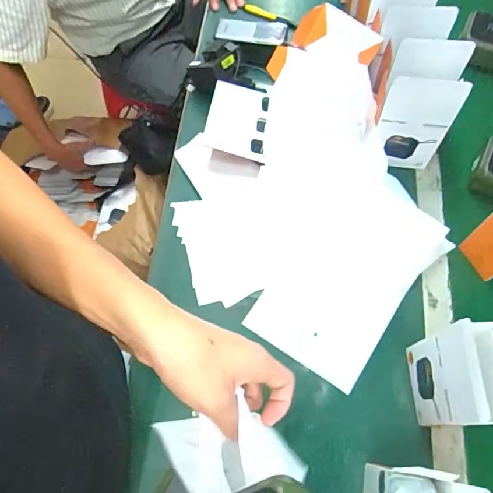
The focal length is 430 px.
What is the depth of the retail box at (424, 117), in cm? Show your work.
Edges: (471, 83), (389, 165)
True size ~ 16.6 cm
Size in pixels = sqrt((471 - 389)**2 + (165 - 83)**2) = 116 px
Depth = focal length * true size / size in pixels = 430 * 16.6 / 116 = 61.5 cm
